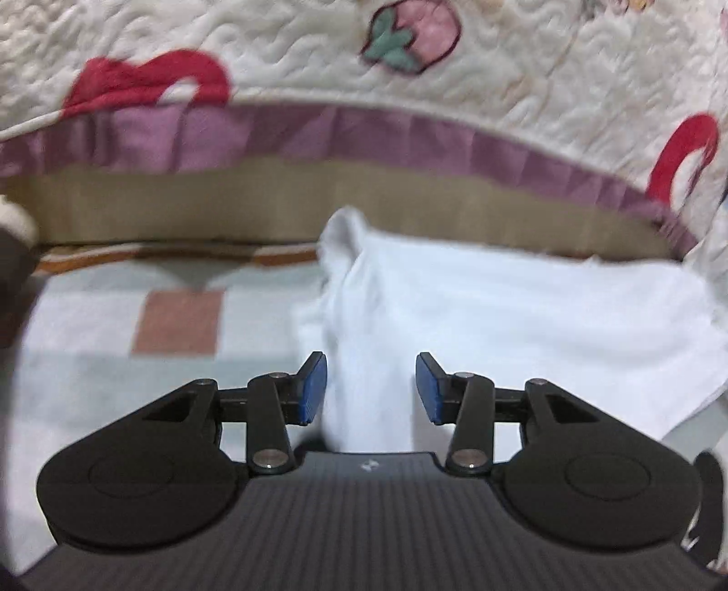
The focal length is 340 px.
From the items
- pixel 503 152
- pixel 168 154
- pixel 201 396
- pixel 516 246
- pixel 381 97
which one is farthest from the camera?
pixel 516 246

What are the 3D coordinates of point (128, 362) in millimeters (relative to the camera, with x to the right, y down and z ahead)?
(-171, 59, 192)

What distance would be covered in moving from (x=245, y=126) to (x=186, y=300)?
5.63 inches

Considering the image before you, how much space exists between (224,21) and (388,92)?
0.135 metres

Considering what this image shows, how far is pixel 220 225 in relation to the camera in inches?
11.41

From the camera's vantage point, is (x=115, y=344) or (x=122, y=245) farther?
(x=122, y=245)

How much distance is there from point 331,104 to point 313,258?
0.448 ft

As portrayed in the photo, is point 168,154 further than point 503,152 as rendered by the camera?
No

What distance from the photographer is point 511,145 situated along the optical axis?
262mm

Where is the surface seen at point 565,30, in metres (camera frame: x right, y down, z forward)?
(0.168, -0.213, 0.192)

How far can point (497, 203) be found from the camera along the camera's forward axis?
1.021 feet

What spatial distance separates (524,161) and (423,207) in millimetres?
106

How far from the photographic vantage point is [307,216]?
298mm

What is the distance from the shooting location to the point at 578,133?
0.258m

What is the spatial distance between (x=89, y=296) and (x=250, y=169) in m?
0.187

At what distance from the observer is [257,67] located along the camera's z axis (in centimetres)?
19.7

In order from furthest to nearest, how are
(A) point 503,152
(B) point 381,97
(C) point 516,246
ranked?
(C) point 516,246, (A) point 503,152, (B) point 381,97

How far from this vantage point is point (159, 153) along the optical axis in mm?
174

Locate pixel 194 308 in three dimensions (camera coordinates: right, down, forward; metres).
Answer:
(-0.136, 0.023, 0.241)

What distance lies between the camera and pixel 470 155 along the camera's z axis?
265 mm

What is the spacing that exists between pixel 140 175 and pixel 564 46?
38.9 centimetres

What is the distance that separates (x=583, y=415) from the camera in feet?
0.232

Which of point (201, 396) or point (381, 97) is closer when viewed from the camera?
point (201, 396)
